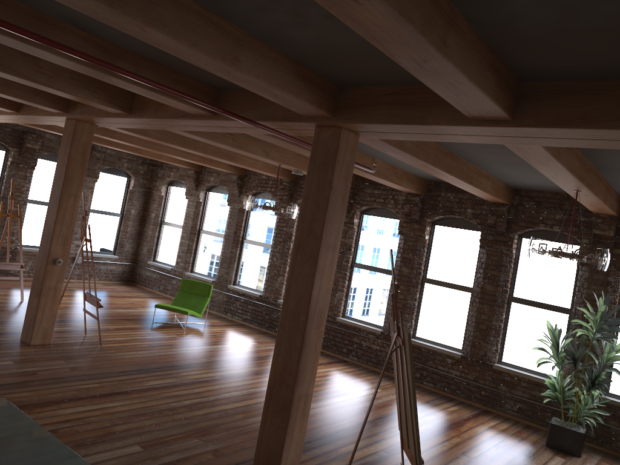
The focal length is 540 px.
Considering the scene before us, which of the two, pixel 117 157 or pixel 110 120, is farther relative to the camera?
pixel 117 157

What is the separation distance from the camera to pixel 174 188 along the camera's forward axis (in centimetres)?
1368

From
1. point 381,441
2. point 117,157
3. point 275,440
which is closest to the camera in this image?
point 275,440

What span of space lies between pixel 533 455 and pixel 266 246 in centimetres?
655

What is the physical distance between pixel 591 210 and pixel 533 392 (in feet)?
9.02

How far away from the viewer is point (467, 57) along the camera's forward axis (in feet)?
9.39

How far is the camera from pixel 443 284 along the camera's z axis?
897cm

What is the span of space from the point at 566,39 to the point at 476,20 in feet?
1.58

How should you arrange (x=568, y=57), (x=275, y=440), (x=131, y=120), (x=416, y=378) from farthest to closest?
(x=416, y=378) > (x=131, y=120) > (x=275, y=440) > (x=568, y=57)

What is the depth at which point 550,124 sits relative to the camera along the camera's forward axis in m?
3.42

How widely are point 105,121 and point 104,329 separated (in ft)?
11.9

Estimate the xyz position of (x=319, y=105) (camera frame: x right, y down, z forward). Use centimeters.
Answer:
(8, -82, 429)

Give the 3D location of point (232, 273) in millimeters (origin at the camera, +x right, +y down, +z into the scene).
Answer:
(-1704, 1449, 11838)

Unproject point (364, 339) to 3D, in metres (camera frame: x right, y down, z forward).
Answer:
(0.97, 2.35, 9.53)

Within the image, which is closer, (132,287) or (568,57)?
(568,57)

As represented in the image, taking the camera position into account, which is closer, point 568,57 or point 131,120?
point 568,57

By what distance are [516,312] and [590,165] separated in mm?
3379

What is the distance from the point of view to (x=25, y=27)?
3.87 metres

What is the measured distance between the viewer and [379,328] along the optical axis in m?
9.55

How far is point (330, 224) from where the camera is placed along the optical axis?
15.0ft

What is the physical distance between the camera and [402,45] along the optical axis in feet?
8.53

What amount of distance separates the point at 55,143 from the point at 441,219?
8.51 m

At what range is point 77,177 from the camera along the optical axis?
7.36 metres
